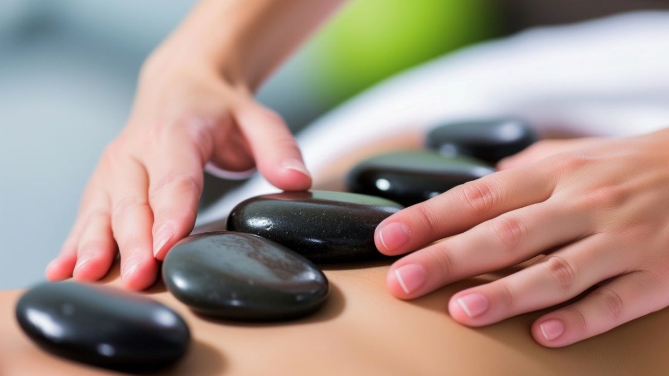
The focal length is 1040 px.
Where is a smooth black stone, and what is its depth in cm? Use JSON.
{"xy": [315, 223], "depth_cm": 47.5}
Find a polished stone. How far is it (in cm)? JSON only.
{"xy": [103, 325], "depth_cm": 38.3}
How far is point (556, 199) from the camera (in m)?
0.475
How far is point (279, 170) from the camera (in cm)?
55.7
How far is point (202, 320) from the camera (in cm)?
43.2
